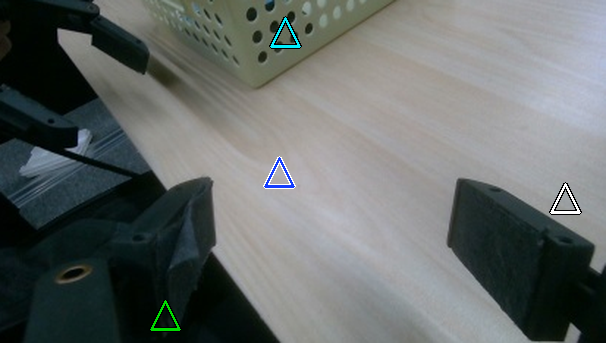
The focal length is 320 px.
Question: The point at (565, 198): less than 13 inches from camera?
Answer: Yes.

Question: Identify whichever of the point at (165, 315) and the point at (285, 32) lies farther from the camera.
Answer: The point at (285, 32).

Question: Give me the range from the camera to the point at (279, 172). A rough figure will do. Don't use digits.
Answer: Seven inches.

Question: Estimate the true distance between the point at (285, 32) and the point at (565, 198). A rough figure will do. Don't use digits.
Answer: Eight inches.

